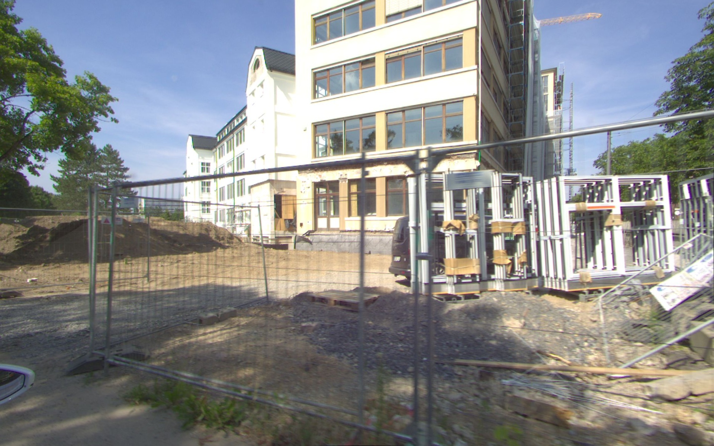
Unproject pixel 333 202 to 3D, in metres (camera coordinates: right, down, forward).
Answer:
(-2.10, -2.30, 31.92)

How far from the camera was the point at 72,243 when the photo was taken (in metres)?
17.9

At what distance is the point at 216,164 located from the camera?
2949 inches

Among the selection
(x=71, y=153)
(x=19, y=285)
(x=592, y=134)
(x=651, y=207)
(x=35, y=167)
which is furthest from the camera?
(x=35, y=167)

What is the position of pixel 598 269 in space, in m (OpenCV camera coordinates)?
(5.40, 0.85, 8.17)

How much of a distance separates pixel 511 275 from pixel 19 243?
24.2m

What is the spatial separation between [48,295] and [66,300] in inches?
22.9

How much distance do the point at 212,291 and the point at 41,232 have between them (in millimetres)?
17853

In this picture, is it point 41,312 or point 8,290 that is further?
point 8,290

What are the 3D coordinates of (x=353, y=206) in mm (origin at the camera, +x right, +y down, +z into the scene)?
(-318, -1603, 25994)

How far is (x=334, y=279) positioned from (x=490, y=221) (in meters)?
5.18

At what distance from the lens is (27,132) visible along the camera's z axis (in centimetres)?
1827

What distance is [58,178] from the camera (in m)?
67.9

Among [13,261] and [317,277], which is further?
[13,261]

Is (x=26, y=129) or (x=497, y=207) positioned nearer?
(x=26, y=129)

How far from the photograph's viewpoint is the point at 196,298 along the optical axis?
8172 millimetres

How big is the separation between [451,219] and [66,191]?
265ft

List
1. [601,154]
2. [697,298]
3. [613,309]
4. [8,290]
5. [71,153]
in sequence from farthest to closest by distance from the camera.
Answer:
1. [601,154]
2. [71,153]
3. [8,290]
4. [613,309]
5. [697,298]

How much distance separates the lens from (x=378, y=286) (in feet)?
31.6

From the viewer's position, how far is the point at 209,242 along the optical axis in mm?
25087

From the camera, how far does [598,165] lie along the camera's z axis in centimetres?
4999

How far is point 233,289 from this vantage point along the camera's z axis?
9420 millimetres

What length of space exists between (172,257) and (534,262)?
1487 cm
